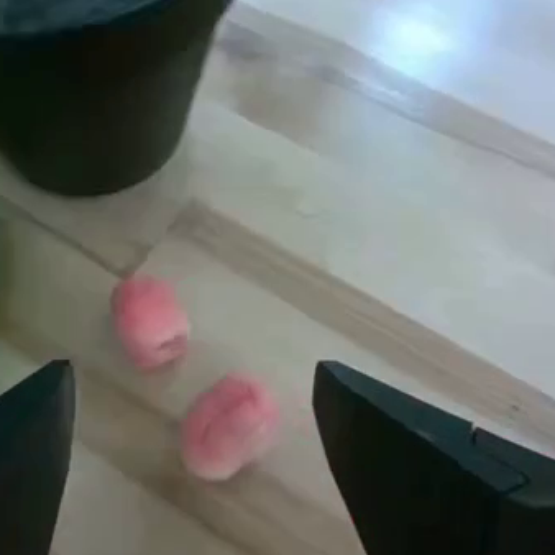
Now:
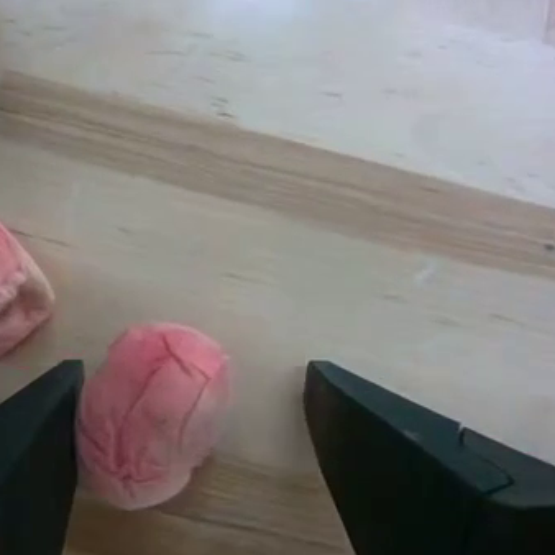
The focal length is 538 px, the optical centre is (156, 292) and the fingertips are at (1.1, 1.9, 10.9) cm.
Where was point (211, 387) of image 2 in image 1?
[272, 420]
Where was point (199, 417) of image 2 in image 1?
[261, 435]
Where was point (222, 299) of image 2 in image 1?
[290, 375]
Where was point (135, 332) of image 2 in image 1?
[231, 377]
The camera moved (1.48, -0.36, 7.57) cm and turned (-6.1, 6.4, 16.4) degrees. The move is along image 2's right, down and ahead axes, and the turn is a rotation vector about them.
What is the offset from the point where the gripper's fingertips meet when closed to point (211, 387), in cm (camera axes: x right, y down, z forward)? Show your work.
Match in image 1: (272, 420)
Lens distortion: small
Without the rotation = (272, 420) rotated by (6.1, -6.4, -16.4) degrees = (232, 332)
Parallax in y = 332 − 387 = -55 px
Pixels from centre = 332 − 292 = 40 px
Depth = (focal length × move down − pixels from centre × move ahead) ÷ parallax = (538 × (-0.36) − 40 × 7.57) ÷ (-55) = (-193.68 − 302.8) ÷ (-55) = -496.48 ÷ (-55) = 9.0 cm
Right of the camera = (x − centre x) × depth ÷ focal length = (211 − 156) × 9.0 ÷ 538 = 0.9 cm
Down from the camera = (y − centre y) × depth ÷ focal length = (387 − 292) × 9.0 ÷ 538 = 1.6 cm
From the fingertips = (right, down, depth) − fingertips = (0.9, 1.6, 9.0) − (1.1, 1.9, 10.9) = (-0.2, -0.3, -1.9) cm
Would closing now pinch that exact spot? yes
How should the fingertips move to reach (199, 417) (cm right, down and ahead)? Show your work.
Match in image 1: (261, 435)
Lens distortion: small
Without the rotation = (261, 435) rotated by (6.1, -6.4, -16.4) degrees = (226, 348)
Parallax in y = 348 − 417 = -69 px
Pixels from centre = 348 − 292 = 56 px
Depth = (focal length × move down − pixels from centre × move ahead) ÷ parallax = (538 × (-0.36) − 56 × 7.57) ÷ (-69) = (-193.68 − 423.92) ÷ (-69) = -617.6 ÷ (-69) = 9.0 cm
Right of the camera = (x − centre x) × depth ÷ focal length = (199 − 156) × 9.0 ÷ 538 = 0.7 cm
Down from the camera = (y − centre y) × depth ÷ focal length = (417 − 292) × 9.0 ÷ 538 = 2.1 cm
From the fingertips = (right, down, depth) − fingertips = (0.7, 2.1, 9.0) − (1.1, 1.9, 10.9) = (-0.4, 0.2, -1.9) cm
Would closing now pinch that exact spot? yes
